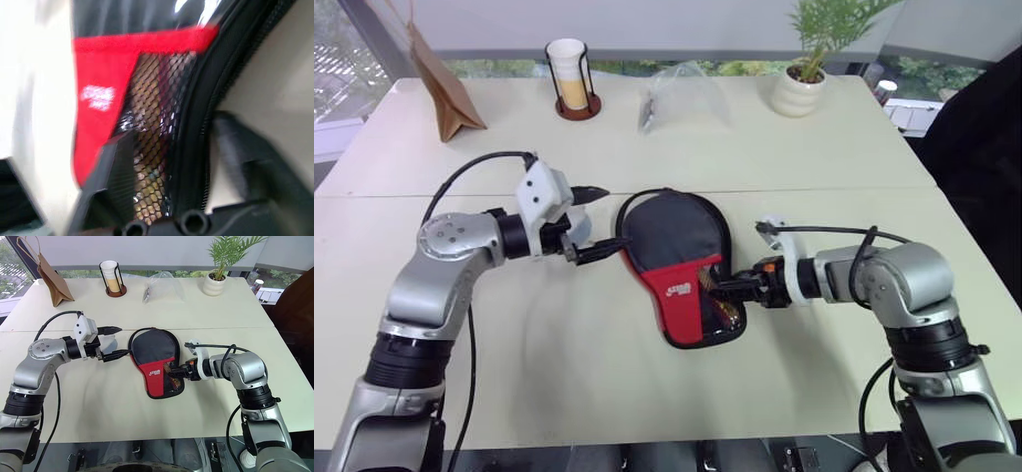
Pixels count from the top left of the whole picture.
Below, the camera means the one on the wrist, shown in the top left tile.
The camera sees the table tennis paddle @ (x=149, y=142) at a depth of 0.103m.
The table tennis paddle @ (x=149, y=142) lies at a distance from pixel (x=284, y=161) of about 0.060m.
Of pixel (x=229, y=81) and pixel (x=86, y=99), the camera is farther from pixel (x=86, y=99).
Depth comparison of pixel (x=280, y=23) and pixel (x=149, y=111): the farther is pixel (x=149, y=111).
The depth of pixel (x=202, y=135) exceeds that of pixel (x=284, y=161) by 0.027m.
